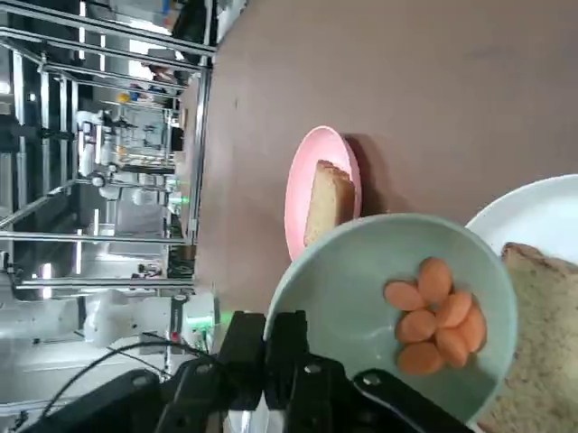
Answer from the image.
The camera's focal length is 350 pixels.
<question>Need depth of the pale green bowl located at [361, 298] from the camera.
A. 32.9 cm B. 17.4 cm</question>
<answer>B. 17.4 cm</answer>
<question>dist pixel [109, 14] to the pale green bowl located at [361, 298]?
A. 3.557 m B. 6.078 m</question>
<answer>B. 6.078 m</answer>
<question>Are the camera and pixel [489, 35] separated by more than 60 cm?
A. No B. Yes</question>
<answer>A. No</answer>
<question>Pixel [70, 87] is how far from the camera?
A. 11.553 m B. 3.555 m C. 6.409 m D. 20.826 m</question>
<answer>B. 3.555 m</answer>
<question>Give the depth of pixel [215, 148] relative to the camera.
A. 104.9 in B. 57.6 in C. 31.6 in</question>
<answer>B. 57.6 in</answer>
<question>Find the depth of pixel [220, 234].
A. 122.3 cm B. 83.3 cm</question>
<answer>A. 122.3 cm</answer>
